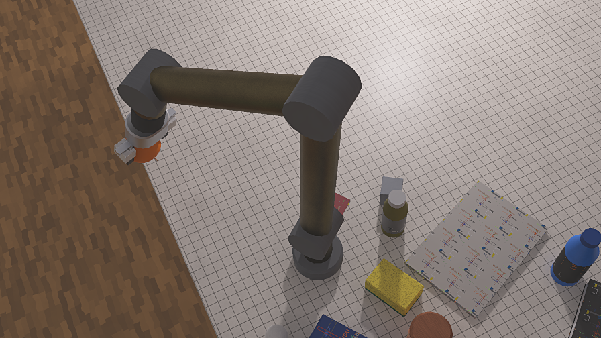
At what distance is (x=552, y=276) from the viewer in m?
1.173

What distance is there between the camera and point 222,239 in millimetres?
1248

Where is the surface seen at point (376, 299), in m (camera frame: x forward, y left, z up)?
(1.170, -0.135, -0.232)

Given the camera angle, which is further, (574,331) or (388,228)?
(388,228)

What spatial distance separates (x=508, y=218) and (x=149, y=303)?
46.09 inches

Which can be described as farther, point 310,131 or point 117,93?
point 117,93

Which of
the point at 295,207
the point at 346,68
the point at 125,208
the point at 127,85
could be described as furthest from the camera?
the point at 125,208

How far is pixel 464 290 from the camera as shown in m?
1.160

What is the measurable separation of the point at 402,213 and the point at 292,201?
0.758 ft

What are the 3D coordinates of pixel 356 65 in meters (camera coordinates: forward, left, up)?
(1.453, -0.123, 0.228)

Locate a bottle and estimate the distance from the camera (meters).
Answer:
(394, 214), 1.158 meters

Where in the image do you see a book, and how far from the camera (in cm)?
[476,248], 120.1 cm

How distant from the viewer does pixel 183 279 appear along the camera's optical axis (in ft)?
6.613

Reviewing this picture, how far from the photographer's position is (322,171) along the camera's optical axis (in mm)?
893

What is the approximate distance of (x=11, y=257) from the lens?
208.6cm

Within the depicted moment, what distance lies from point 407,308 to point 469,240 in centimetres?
18.7

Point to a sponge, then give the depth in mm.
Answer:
(394, 287), 1143 mm

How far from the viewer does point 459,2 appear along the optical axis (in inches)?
60.47

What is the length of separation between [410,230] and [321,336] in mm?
285

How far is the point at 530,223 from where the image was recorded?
4.005ft
